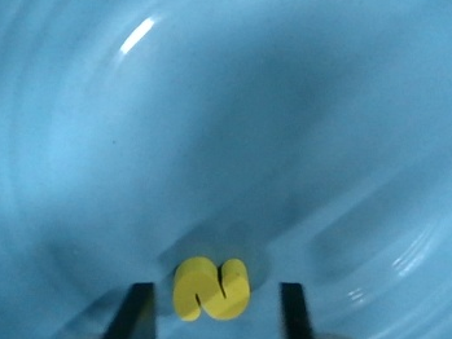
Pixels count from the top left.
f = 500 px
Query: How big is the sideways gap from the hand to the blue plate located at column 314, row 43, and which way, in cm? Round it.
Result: right by 3
